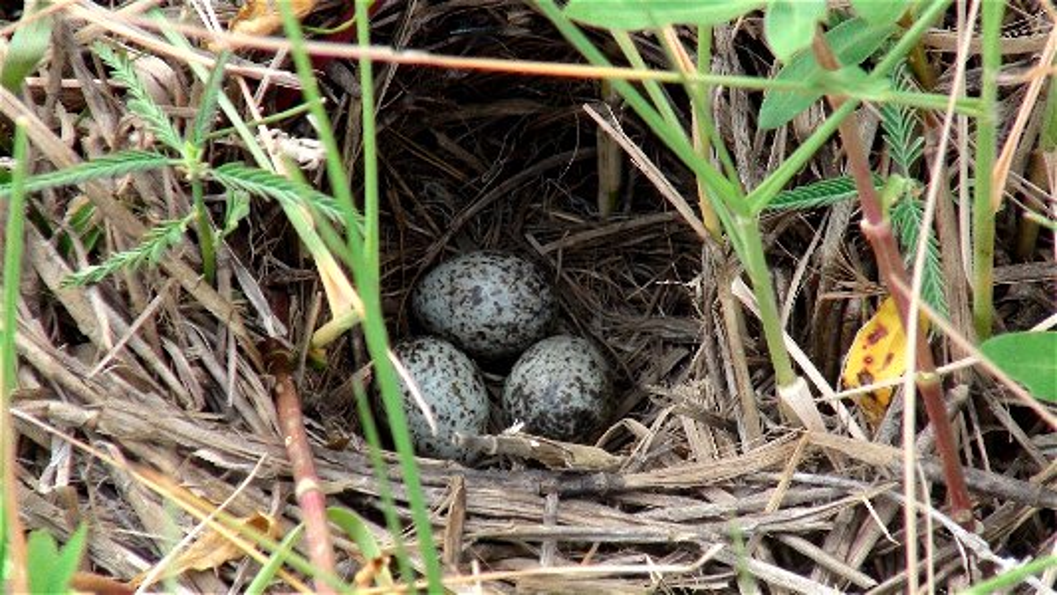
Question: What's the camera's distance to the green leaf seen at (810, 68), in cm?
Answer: 24.5 cm

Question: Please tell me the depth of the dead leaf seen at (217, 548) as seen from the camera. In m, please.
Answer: 0.260 m

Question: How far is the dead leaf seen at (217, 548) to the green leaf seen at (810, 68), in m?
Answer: 0.091 m

